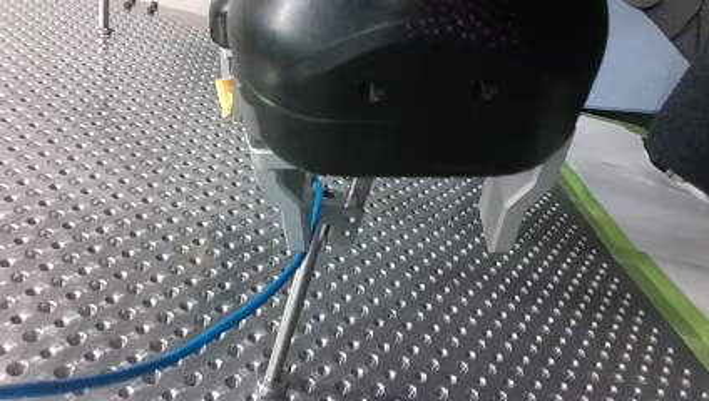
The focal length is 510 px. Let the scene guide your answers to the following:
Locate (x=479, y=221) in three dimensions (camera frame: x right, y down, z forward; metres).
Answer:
(0.112, 0.005, 0.478)

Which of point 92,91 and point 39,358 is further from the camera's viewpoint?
point 92,91

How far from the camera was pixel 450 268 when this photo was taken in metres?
0.41

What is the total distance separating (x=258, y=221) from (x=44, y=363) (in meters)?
0.17

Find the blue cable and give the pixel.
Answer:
(223,326)

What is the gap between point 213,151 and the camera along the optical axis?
0.45 m

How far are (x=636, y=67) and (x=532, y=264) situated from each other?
80.6cm

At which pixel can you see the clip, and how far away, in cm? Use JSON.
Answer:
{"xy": [338, 214], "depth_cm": 20.7}

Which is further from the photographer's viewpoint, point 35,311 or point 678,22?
point 678,22

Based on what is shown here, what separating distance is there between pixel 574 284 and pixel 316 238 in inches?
11.87

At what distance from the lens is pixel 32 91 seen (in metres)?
0.45

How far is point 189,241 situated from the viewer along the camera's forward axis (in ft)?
1.13

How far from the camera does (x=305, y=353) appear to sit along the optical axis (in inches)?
11.68

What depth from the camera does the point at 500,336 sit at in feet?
1.16

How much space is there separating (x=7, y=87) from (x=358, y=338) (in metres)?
0.38

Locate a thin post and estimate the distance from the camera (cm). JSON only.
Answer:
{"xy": [288, 326], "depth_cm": 24.5}

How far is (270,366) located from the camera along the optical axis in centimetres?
26.2

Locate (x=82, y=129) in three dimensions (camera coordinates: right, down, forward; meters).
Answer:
(-0.228, -0.071, 0.419)

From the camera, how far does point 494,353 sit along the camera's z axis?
0.34 m

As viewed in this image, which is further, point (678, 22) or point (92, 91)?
point (678, 22)
